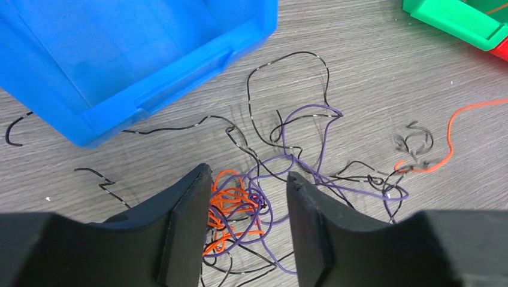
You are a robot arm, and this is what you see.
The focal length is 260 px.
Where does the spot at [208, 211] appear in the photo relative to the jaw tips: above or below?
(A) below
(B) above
(A) below
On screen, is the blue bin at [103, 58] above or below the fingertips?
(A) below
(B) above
(B) above
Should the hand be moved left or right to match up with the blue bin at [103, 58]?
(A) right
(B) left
(B) left
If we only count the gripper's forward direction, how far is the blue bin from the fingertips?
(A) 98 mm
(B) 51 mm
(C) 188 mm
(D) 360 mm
(A) 98 mm
